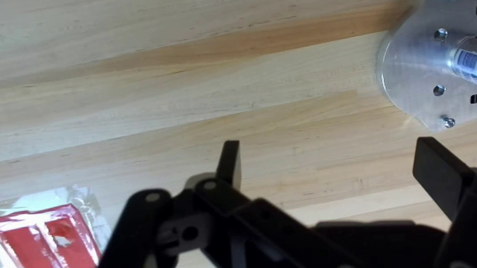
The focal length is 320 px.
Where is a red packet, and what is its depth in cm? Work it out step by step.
Location: (44, 237)
Opposite edges: (6, 251), (93, 238)
Apparent size = √((93 − 6)² + (251 − 238)²) = 88 px
Real size ≈ 12.9 cm
Depth = focal length × real size ÷ apparent size = 320 × 12.9 ÷ 88 = 46.9 cm
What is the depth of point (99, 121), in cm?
41.7
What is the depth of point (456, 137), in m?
0.459
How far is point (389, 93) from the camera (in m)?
0.407
